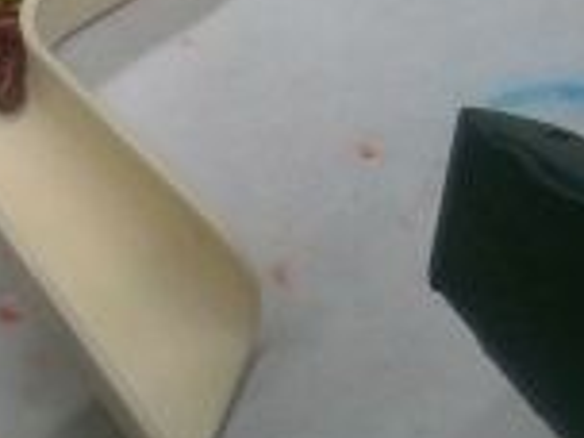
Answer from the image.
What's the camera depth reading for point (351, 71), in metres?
0.164
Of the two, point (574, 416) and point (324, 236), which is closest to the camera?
point (574, 416)
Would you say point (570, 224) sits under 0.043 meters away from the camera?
no
